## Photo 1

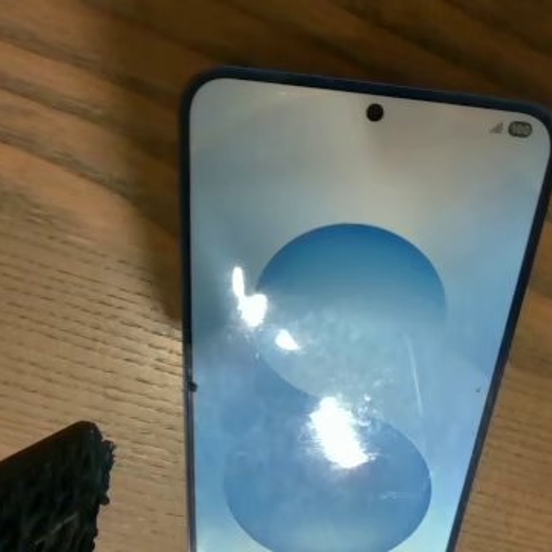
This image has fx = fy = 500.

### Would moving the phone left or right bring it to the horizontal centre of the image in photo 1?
left

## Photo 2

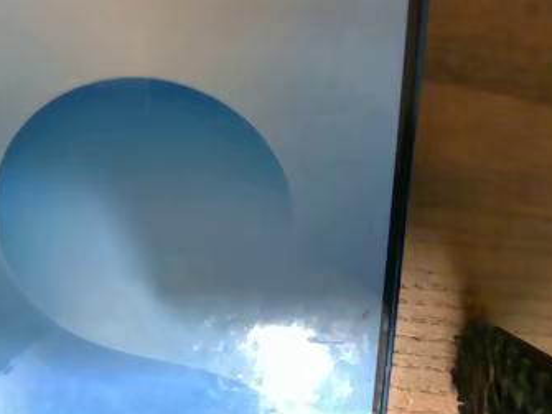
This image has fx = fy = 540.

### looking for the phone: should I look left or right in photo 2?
left

